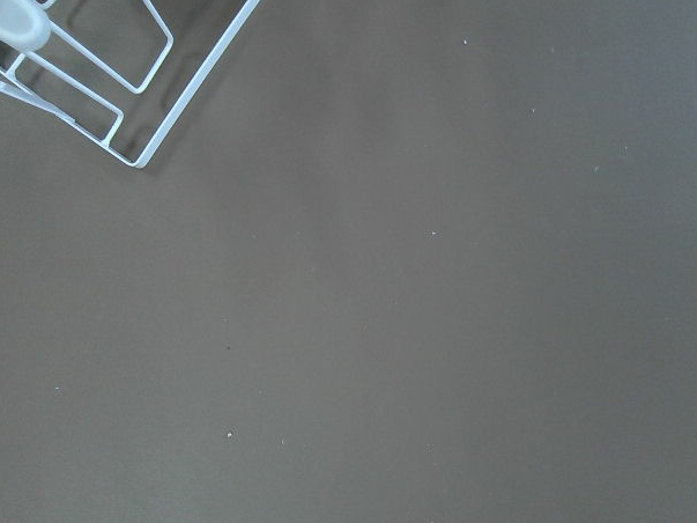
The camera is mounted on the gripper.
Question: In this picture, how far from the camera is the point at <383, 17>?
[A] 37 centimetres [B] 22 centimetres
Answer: A

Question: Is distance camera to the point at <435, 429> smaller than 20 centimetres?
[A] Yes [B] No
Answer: B

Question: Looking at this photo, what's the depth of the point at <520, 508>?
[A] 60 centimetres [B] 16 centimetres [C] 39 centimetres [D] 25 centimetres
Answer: C

